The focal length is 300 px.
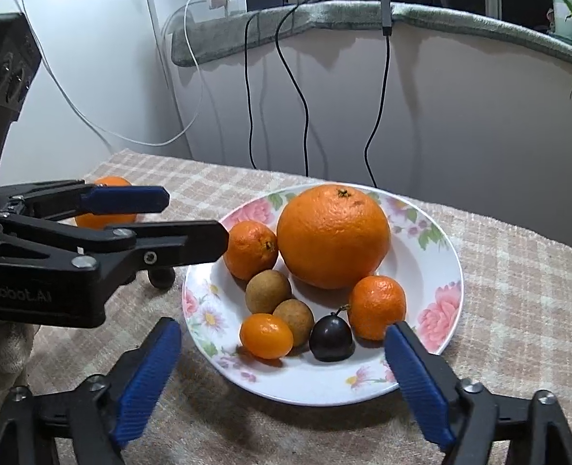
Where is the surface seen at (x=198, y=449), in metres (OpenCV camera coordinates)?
(-0.048, 0.120, 0.127)

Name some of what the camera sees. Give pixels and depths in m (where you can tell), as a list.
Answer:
- kumquat (266,335): 0.144 m
- dark plum (331,339): 0.155 m
- loose orange (107,218)
- floral plate (447,286): 0.161 m

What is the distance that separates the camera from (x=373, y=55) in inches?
14.04

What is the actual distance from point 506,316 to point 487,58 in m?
0.324

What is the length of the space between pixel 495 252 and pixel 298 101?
1.260 feet

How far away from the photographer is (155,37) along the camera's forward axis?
1.597 ft

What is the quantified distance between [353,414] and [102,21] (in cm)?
66.2

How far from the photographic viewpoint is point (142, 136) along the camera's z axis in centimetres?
54.8

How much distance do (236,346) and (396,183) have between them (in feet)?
1.334

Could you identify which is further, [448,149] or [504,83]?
[448,149]

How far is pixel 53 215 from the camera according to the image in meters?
0.131

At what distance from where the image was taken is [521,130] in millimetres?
302

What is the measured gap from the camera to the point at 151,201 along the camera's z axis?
0.181 meters

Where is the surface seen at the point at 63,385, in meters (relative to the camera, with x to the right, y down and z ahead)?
(-0.168, 0.114, 0.155)

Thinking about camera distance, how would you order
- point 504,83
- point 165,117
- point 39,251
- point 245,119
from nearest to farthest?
point 39,251 < point 504,83 < point 245,119 < point 165,117

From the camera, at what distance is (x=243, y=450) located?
12.7 centimetres

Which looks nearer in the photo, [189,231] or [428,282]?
[189,231]

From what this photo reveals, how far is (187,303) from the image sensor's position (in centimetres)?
17.0
